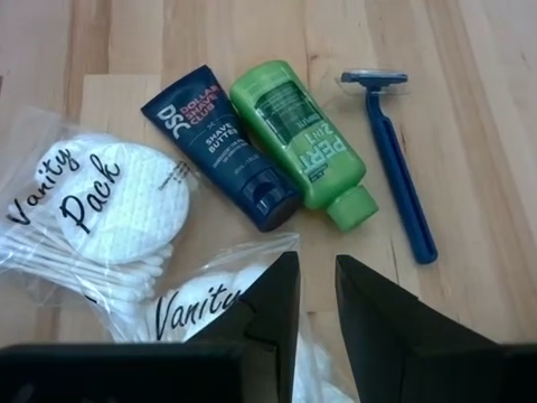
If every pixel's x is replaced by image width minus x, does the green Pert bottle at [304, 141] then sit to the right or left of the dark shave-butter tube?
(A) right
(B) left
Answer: B
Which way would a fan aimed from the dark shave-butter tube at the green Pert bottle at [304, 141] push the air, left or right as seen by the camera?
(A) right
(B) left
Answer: A
